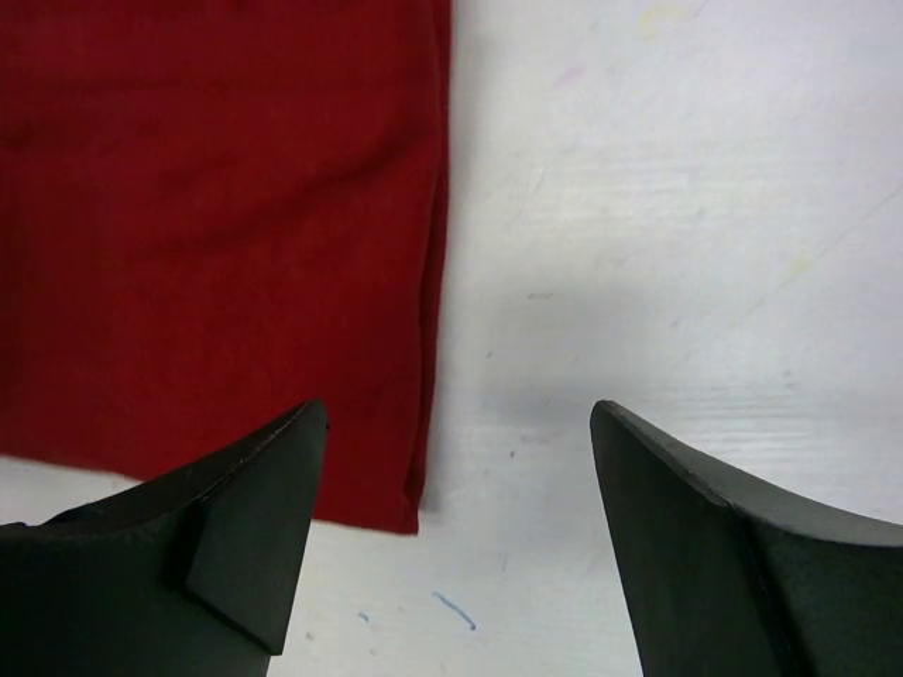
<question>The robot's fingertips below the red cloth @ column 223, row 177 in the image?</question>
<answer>Yes.</answer>
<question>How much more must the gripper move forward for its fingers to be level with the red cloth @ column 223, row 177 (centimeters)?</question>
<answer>That'd be 12.2 centimeters.</answer>
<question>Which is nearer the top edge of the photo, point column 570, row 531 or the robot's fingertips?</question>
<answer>The robot's fingertips are closer to the top edge than point column 570, row 531.</answer>
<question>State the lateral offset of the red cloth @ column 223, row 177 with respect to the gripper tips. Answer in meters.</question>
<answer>Probably 0.100 meters left.</answer>
